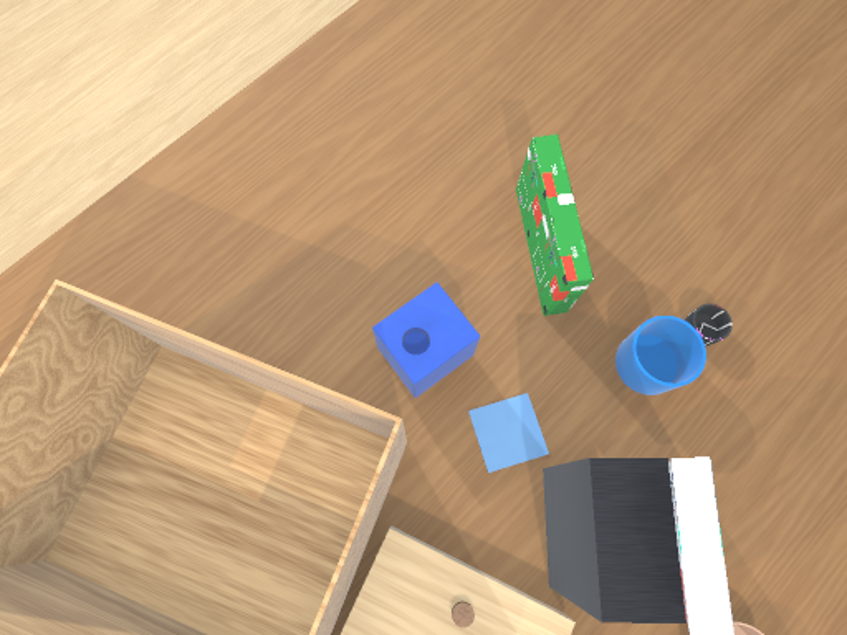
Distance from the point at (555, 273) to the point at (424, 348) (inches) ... 4.7 inches
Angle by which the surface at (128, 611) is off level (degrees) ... 90 deg
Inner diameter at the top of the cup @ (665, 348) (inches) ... 2.1 inches
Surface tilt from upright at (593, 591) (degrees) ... 1 deg
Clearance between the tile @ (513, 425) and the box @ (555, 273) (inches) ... 2.8 inches
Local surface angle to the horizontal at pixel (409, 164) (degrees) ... 0 deg
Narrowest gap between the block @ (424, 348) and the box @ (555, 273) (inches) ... 2.8 inches
